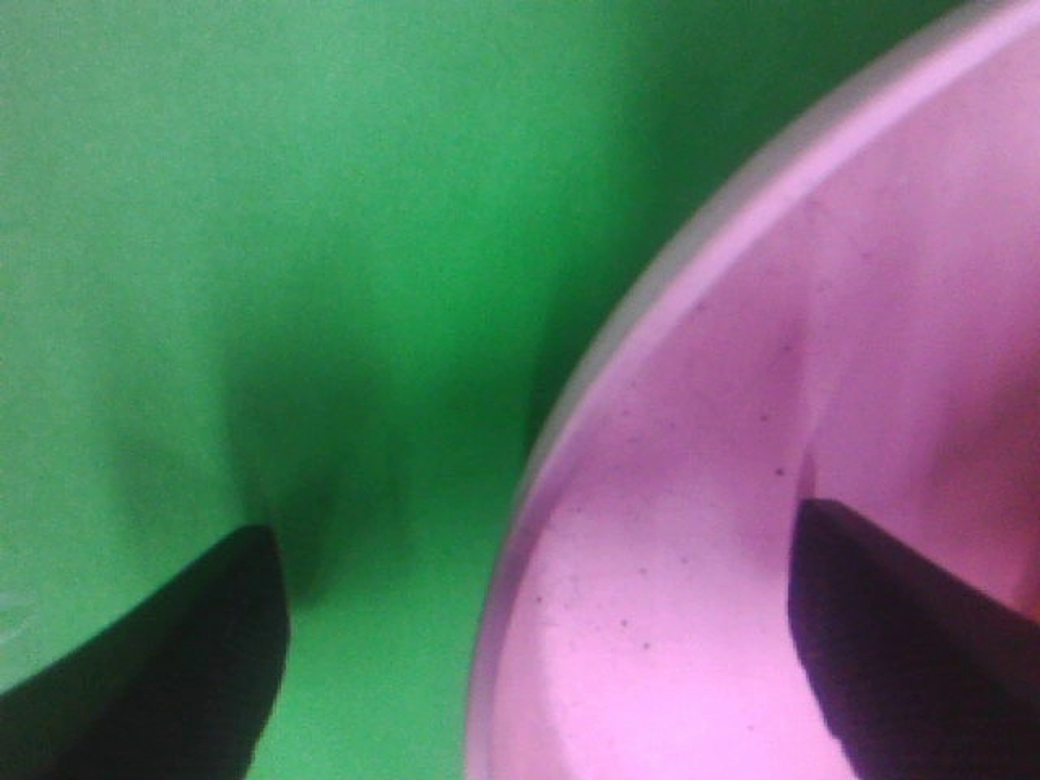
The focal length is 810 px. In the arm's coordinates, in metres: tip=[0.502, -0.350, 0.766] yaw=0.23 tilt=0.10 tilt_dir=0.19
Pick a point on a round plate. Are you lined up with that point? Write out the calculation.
Round plate: at (782, 421)
Where the gripper would land: (521, 571)
Error right in the image ≈ 0.036 m
Error up in the image ≈ 0.025 m
Image right, in the arm's axes = (cos(yaw), sin(yaw)) = (cos(0.23), sin(0.23)) = (0.974, 0.228)
Image up, in the arm's axes = (-sin(yaw), cos(yaw)) = (-0.228, 0.974)
Move = error right × image right + error up × image up = 0.036 × (0.974, 0.228) + 0.025 × (-0.228, 0.974) = (0.029, 0.033) m
Goal = tip + move = (0.502, -0.350) + (0.029, 0.033) = (0.531, -0.317) m
Distance to move = √(0.029² + 0.033²) = 0.044 m
Lined up (within 0.02 m)? 0.044 ≥ 0.02, so no
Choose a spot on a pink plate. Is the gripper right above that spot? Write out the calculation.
Pink plate: at (811, 374)
Where the gripper would land: (521, 571)
Error right in the image ≈ 0.038 m
Error up in the image ≈ 0.032 m
Image right, in the arm's axes = (cos(yaw), sin(yaw)) = (cos(0.23), sin(0.23)) = (0.974, 0.228)
Image up, in the arm's axes = (-sin(yaw), cos(yaw)) = (-0.228, 0.974)
Move = error right × image right + error up × image up = 0.038 × (0.974, 0.228) + 0.032 × (-0.228, 0.974) = (0.030, 0.040) m
Goal = tip + move = (0.502, -0.350) + (0.030, 0.040) = (0.532, -0.310) m
Distance to move = √(0.030² + 0.040²) = 0.050 m
Lined up (within 0.02 m)? 0.050 ≥ 0.02, so no
